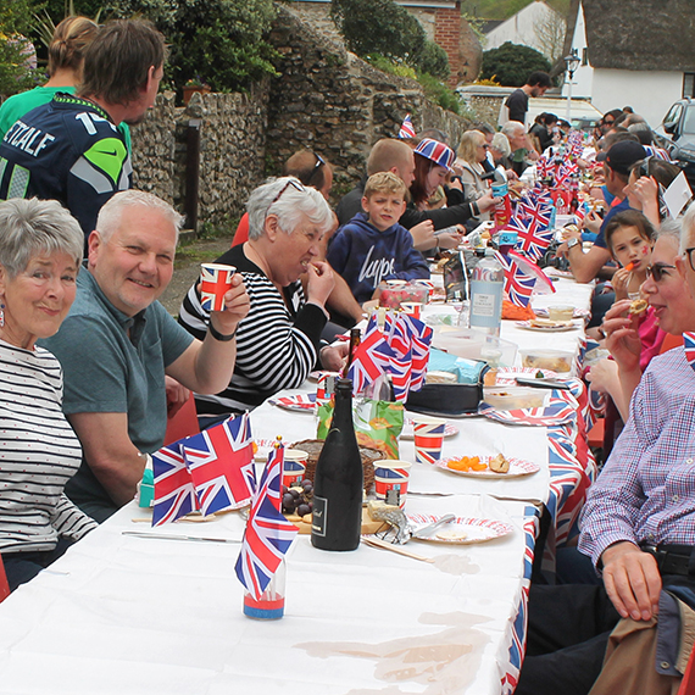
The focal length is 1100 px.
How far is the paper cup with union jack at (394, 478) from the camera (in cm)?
268.8
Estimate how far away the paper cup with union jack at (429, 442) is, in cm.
314.5
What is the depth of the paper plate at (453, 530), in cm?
259.1
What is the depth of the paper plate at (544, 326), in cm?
561.3
